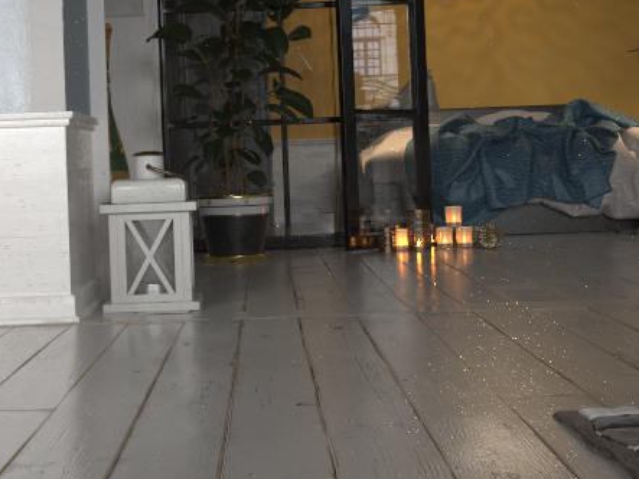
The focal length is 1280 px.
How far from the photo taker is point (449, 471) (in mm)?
1786

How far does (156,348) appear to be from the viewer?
303 cm

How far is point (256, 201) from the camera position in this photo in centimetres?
561

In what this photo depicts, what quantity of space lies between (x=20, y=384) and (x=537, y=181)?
15.2 feet

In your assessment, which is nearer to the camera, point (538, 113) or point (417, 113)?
point (417, 113)

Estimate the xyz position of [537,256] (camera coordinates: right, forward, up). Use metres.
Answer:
(0.91, 5.47, -0.06)

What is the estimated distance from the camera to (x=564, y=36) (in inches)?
357

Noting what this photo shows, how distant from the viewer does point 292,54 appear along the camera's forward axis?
6349 mm

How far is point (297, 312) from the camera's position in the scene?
12.0 feet

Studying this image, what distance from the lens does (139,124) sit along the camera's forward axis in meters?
6.19

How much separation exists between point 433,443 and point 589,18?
24.8 feet

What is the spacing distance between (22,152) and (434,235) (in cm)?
368

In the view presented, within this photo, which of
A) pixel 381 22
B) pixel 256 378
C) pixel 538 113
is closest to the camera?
pixel 256 378

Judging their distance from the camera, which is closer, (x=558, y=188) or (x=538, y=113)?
(x=558, y=188)

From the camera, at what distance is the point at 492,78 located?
29.7ft

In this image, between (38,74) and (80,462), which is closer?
(80,462)

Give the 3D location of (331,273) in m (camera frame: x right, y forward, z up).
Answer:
(0.04, 4.96, -0.13)

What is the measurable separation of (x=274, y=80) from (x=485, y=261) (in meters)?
1.48

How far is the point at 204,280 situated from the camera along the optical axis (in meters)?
4.75

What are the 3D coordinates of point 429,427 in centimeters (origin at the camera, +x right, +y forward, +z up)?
(17, 205, -29)

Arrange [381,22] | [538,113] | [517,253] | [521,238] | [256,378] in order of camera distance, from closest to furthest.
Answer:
[256,378] < [517,253] < [381,22] < [521,238] < [538,113]

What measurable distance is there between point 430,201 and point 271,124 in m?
0.88

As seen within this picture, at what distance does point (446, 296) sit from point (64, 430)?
6.76 ft
